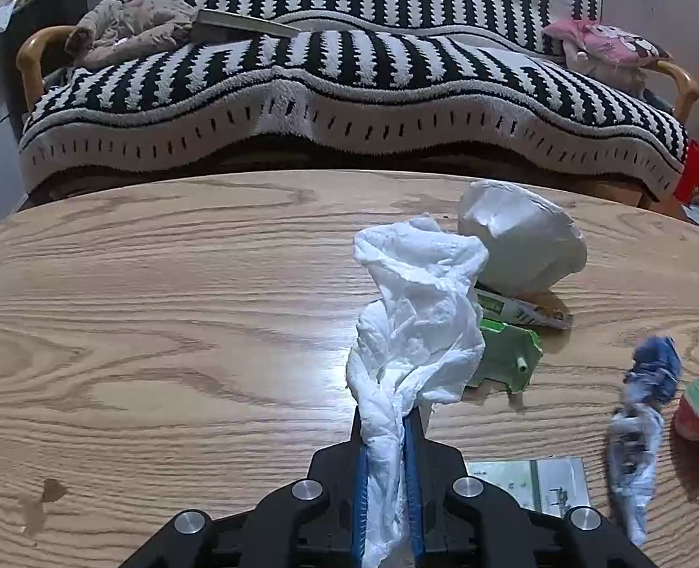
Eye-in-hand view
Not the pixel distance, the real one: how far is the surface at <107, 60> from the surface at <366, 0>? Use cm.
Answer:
69.6
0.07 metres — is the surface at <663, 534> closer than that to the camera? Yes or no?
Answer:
no
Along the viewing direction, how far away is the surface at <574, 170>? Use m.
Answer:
0.704
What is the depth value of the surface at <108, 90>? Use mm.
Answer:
546
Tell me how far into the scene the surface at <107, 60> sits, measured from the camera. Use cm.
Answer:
61.2
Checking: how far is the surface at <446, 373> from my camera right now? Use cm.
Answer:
11.0
